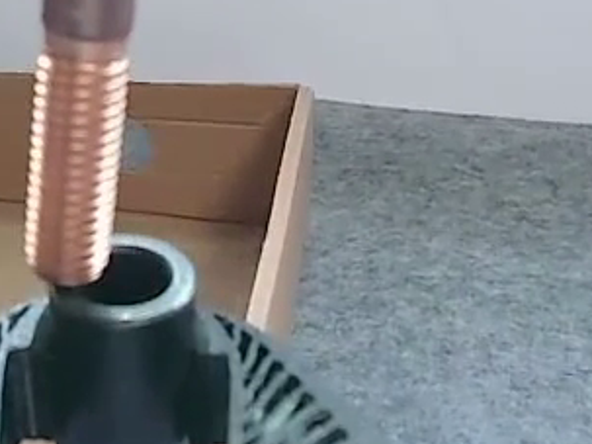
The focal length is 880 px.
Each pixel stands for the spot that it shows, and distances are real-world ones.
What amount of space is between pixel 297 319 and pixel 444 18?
0.194 metres

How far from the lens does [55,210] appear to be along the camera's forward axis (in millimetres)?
98

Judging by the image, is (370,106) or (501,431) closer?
(501,431)

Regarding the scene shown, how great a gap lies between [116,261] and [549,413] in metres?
0.220

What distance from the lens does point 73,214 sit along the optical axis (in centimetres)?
9.8

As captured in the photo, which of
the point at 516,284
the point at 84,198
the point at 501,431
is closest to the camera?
the point at 84,198

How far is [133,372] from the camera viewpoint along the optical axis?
111 mm

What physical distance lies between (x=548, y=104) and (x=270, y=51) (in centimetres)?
14.8

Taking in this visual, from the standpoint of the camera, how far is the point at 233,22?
0.471m

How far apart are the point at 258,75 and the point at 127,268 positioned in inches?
14.87

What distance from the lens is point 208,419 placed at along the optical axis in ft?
0.386

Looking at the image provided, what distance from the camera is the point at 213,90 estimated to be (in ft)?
1.174

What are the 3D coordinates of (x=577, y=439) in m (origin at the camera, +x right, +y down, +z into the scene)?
(0.089, 0.068, 0.294)

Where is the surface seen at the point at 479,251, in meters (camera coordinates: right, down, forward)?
(0.076, 0.012, 0.375)

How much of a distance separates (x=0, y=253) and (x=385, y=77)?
22.2 centimetres

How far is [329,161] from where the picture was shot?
0.435 metres

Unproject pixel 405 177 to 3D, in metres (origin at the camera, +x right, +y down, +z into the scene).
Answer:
(0.052, -0.022, 0.423)

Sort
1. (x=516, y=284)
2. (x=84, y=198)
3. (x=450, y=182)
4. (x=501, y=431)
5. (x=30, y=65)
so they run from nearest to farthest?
(x=84, y=198) < (x=501, y=431) < (x=516, y=284) < (x=450, y=182) < (x=30, y=65)

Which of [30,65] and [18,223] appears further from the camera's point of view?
[30,65]

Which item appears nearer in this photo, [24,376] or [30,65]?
[24,376]

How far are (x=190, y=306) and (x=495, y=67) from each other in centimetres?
37.5

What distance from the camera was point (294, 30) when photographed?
1.535 ft

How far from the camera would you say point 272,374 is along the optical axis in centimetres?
11.1
